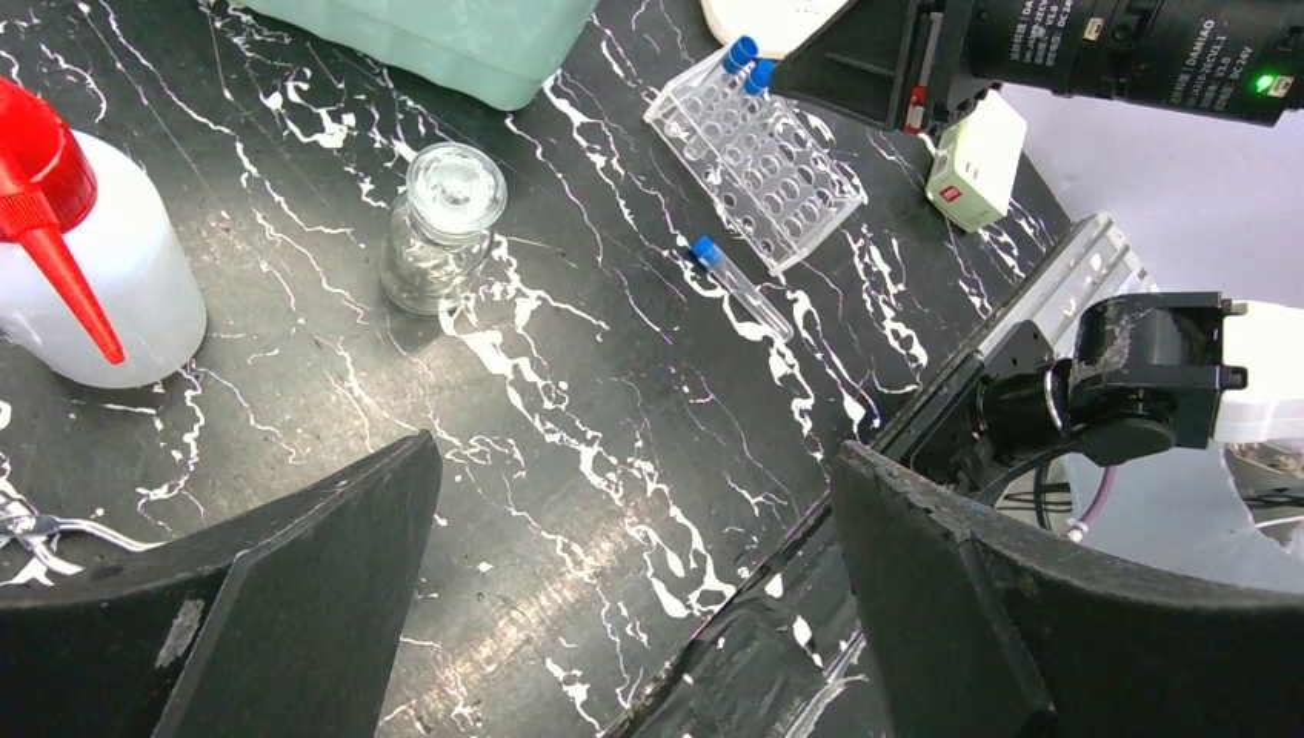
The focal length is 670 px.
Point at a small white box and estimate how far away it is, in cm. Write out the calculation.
Location: (980, 146)
Edge pixels: (938, 150), (1015, 171)
Span in pixels = √((1015 − 938)² + (171 − 150)²) = 80 px
Actual span ≈ 6.3 cm
Depth = focal length × actual span / span in pixels = 670 × 6.3 / 80 = 52.8 cm
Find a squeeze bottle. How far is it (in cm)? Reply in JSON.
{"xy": [102, 265], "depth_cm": 18.7}
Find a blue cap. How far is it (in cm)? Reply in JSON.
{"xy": [745, 49], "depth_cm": 34.8}
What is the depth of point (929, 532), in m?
0.10
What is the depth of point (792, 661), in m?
0.36
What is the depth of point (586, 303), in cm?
36.8
